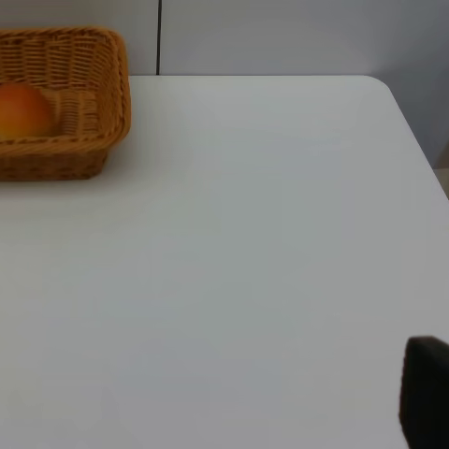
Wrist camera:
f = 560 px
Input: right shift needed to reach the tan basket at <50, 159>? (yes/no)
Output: No
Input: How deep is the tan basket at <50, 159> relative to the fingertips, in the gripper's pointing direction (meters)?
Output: About 0.391 m
